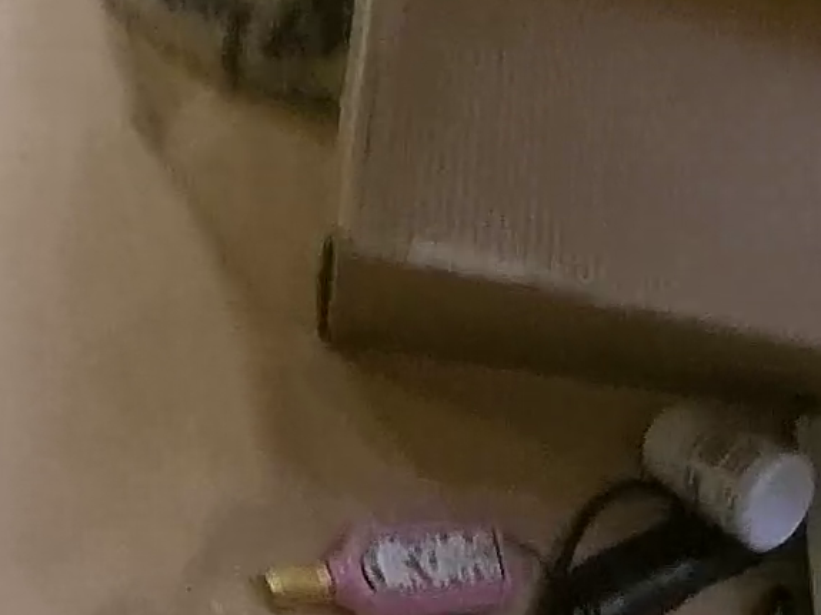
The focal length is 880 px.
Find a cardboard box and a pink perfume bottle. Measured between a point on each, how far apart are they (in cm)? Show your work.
Cardboard box: pixel (734, 77), depth ≈ 27.6 cm
Pink perfume bottle: pixel (386, 574), depth ≈ 22.2 cm
Offset in the image plane ≈ 21.1 cm
Depth offset = 27.6 − 22.2 = 5.4 cm
Straight-line distance = √(offset in the image plane² + depth offset²) = √(21.1² + 5.4²) = 21.8 cm
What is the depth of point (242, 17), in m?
0.265
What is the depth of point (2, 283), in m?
0.256
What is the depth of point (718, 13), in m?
0.278
